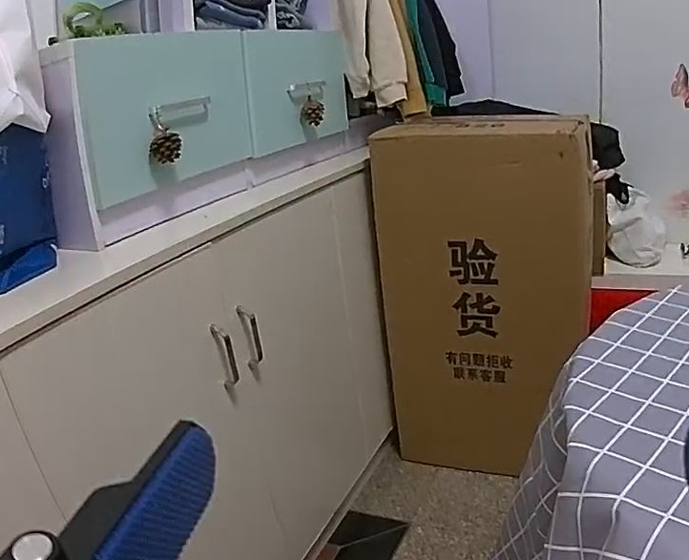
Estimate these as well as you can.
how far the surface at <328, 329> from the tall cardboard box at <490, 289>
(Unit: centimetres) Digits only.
34.4

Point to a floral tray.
Not in view.

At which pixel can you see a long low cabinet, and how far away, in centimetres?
<79, 384>, 61.8 centimetres

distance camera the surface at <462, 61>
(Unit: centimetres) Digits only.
163.8

